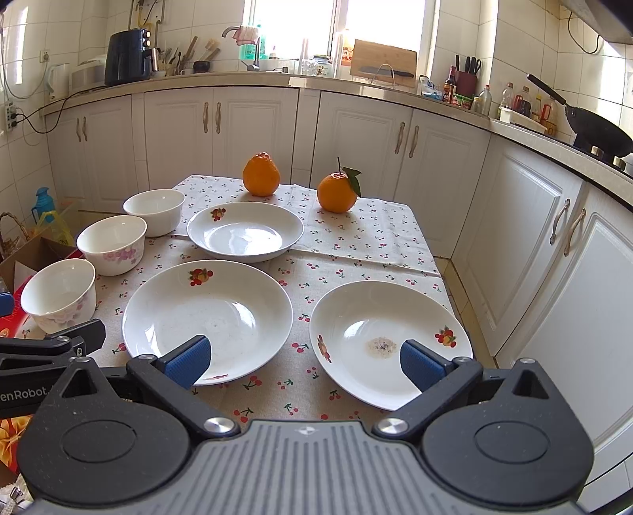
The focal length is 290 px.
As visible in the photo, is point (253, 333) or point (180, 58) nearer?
point (253, 333)

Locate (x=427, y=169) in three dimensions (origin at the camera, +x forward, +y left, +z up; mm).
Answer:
(1149, -522, 446)

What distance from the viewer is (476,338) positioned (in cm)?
102.4

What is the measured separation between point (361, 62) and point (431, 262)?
1332 millimetres

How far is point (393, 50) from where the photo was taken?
1219 mm

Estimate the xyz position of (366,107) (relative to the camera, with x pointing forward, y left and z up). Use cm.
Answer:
(104.0, -23.9, 66.3)

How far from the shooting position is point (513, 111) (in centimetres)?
91.1

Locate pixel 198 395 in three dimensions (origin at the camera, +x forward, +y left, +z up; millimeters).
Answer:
(240, 99, -112)

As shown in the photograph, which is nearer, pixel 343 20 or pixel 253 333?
pixel 253 333

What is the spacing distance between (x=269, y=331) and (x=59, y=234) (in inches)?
53.09

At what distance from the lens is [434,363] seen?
0.10 metres

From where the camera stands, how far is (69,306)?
230 mm

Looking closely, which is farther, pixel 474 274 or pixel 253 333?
pixel 474 274

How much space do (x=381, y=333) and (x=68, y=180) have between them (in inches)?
78.01

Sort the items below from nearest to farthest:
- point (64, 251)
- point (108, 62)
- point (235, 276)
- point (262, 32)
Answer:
point (235, 276), point (64, 251), point (108, 62), point (262, 32)

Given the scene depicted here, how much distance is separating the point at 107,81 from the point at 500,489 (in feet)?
5.70

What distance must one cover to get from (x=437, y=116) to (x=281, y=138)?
66.5cm

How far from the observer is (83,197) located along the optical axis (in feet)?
4.58

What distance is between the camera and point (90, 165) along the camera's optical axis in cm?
127.4

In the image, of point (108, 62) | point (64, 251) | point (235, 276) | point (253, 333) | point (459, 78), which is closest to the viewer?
point (253, 333)

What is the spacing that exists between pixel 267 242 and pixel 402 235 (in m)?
0.27

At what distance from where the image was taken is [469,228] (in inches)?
47.70

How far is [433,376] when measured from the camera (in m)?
0.10
